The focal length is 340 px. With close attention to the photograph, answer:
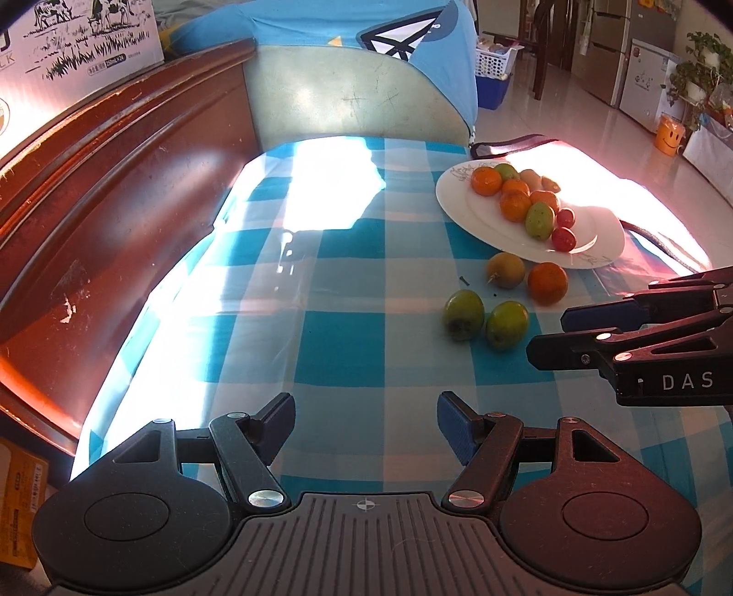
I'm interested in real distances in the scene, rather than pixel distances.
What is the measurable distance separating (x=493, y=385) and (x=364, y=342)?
3.44 inches

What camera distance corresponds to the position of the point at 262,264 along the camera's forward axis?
11.03 inches

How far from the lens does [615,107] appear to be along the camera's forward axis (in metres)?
1.960

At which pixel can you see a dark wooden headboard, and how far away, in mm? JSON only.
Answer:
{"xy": [113, 183], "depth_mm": 178}

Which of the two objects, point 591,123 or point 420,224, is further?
point 591,123

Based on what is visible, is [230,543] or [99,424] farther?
[99,424]

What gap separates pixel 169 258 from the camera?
0.868 feet

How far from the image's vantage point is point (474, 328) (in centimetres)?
20.8

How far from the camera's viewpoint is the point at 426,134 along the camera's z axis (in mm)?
429

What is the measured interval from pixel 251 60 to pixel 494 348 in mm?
462

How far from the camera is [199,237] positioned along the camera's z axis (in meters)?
0.315

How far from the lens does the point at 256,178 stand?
1.293ft

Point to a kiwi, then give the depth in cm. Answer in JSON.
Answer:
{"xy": [505, 270], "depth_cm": 23.6}

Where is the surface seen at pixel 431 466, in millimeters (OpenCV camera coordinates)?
(34, 81, 171)

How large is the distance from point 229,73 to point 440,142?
0.990 ft

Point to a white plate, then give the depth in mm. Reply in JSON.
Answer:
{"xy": [459, 208], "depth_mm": 302}

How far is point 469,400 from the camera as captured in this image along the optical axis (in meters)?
0.194

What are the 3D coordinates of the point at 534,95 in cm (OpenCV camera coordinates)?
(115.9, -153.7, 180.9)

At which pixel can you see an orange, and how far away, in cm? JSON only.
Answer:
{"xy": [548, 283], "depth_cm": 22.3}

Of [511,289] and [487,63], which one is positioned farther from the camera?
[487,63]

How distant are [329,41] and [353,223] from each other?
26.6 centimetres
